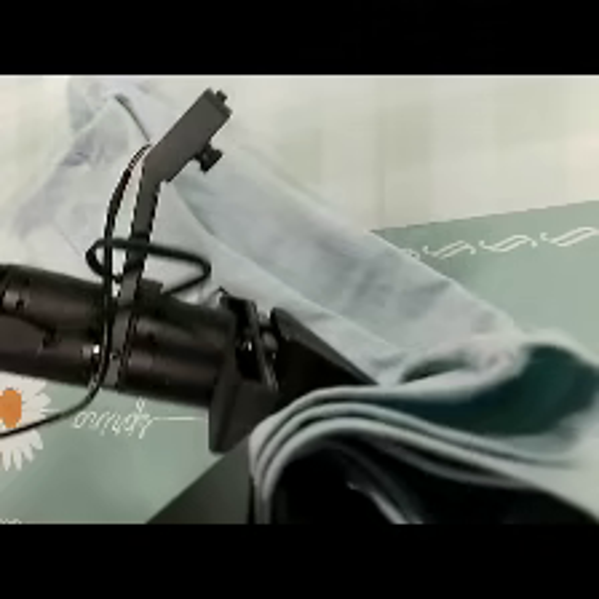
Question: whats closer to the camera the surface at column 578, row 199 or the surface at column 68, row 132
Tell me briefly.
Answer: Should be the surface at column 578, row 199.

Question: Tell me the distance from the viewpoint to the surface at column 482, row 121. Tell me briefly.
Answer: Roughly 38.9 cm from the viewpoint.

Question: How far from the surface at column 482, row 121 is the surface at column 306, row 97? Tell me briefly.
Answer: Estimated: 13.3 cm.

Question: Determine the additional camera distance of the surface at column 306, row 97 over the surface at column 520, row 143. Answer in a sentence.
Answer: I'd say 7.9 cm.

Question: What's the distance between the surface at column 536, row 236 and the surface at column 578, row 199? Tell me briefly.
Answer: Straight line: 3.0 cm.

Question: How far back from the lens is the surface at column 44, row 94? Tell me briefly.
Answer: Roughly 62.9 cm from the viewpoint.

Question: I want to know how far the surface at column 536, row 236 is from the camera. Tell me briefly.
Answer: Roughly 37.1 cm.

